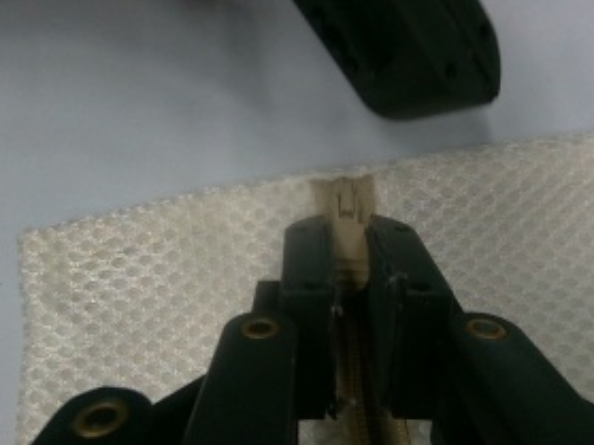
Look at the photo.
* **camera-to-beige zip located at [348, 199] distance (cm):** 10.3
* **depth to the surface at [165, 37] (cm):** 14.4
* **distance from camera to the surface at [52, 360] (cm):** 11.1
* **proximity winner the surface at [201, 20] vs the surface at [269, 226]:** surface at [269, 226]
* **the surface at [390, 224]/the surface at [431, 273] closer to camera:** surface at [431, 273]
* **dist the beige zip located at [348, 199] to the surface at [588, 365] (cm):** 6.7
